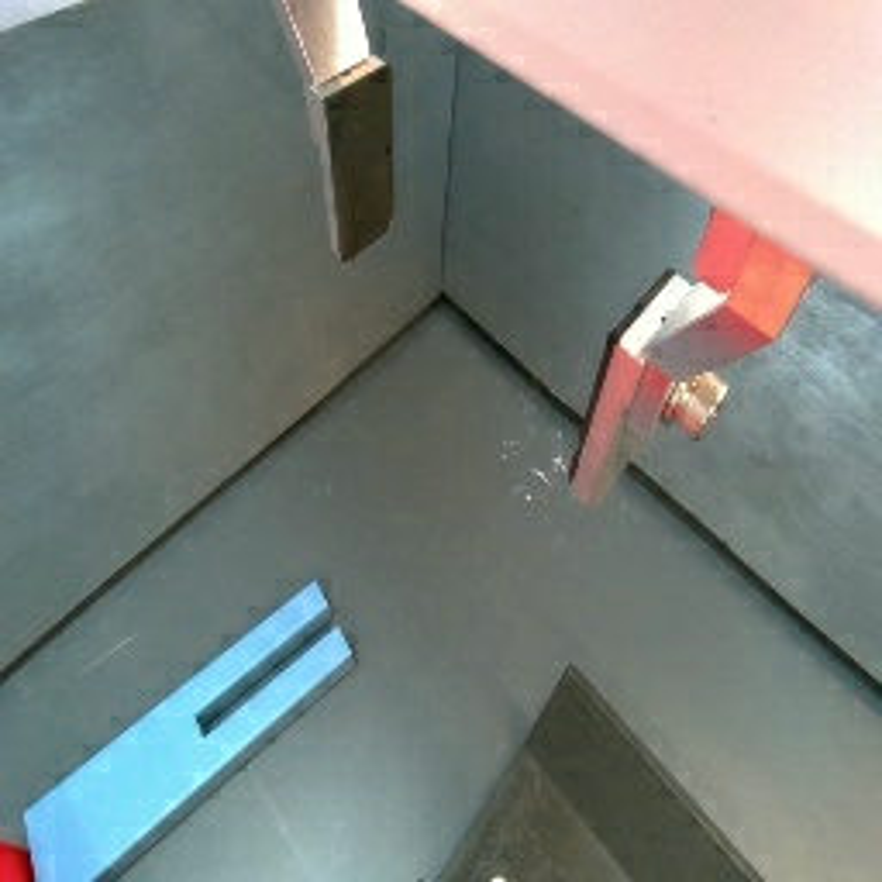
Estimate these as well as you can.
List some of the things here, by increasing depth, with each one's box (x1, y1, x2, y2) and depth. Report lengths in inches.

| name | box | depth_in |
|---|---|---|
| blue slotted block | [24, 582, 355, 882] | 9.8 |
| dark gray tray | [441, 668, 761, 882] | 9.8 |

